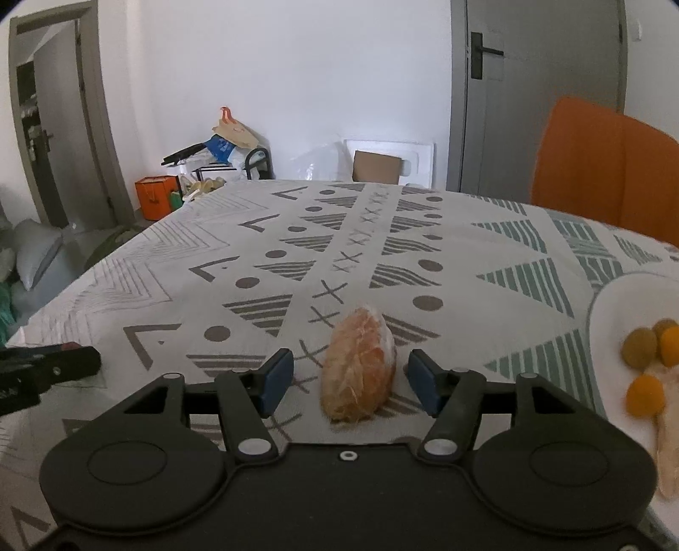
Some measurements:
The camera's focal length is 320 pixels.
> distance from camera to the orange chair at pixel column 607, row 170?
448 mm
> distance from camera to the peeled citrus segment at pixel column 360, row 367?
138 mm
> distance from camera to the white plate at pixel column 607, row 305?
145 mm
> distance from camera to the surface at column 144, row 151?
2012 mm
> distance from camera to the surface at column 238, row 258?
265 mm
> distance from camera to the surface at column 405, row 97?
1337 mm
